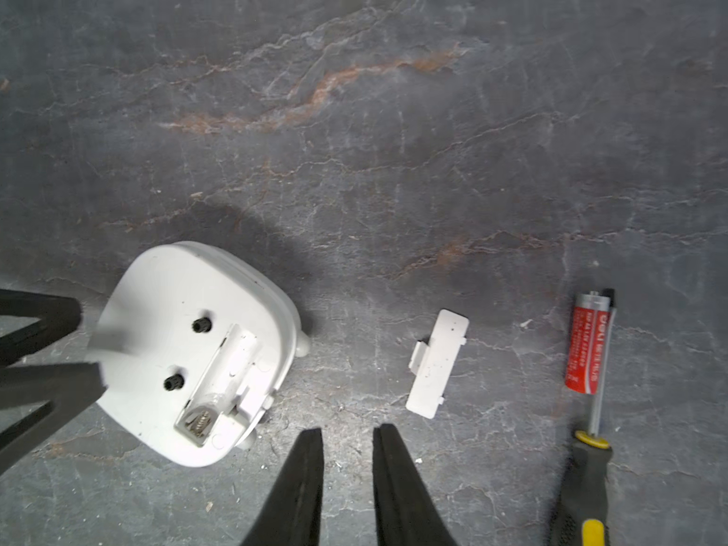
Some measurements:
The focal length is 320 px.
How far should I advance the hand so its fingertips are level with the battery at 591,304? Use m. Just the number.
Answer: 0.077
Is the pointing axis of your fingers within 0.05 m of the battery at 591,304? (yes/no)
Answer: No
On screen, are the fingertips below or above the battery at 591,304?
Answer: Below
